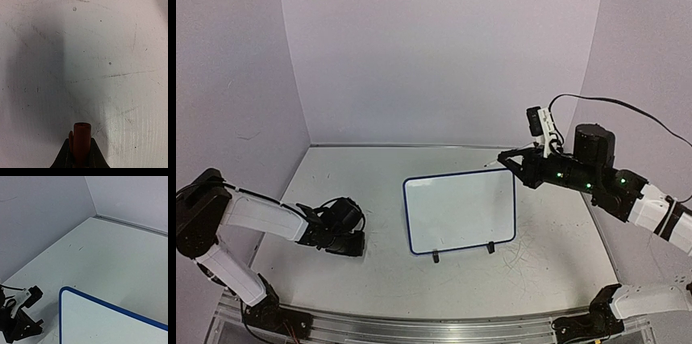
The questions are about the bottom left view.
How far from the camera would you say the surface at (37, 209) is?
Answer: around 80.0 cm
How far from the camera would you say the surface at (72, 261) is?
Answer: around 72.9 cm
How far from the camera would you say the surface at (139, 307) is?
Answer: around 48.5 cm
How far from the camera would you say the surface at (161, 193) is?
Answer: around 61.8 cm
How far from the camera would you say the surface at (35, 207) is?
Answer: around 79.1 cm
